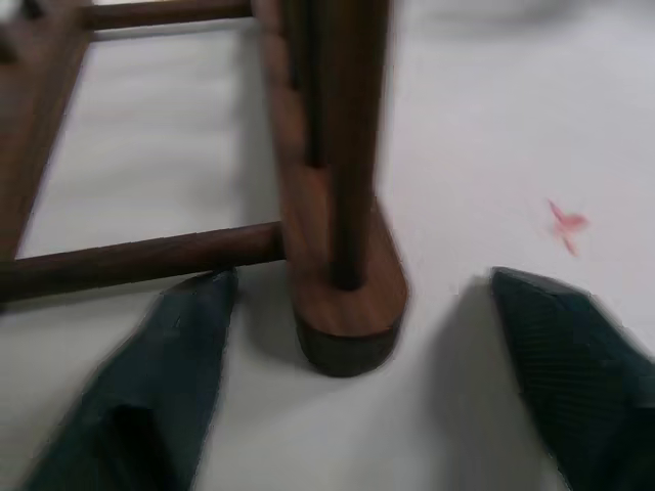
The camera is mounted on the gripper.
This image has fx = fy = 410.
Could you estimate how far pixel x=47, y=206 is from the camera?
A) 8.5cm B) 17.2cm C) 24.6cm D) 12.1cm
Answer:
D)
Between pixel x=76, y=21 and pixel x=243, y=212, how far is it?
A) 23.7cm B) 13.7cm
Answer:
B)
What's the camera's distance to pixel x=366, y=383?
A) 9.0cm B) 18.1cm C) 36.1cm D) 72.3cm
Answer:
A)
Pixel x=76, y=21 vs pixel x=243, y=212: is the first one nearer the camera?
A) Yes B) No
Answer:
B)
How far do you reckon pixel x=125, y=199 is from pixel x=13, y=215?
A) 0.8cm B) 1.5cm C) 2.9cm
Answer:
C)
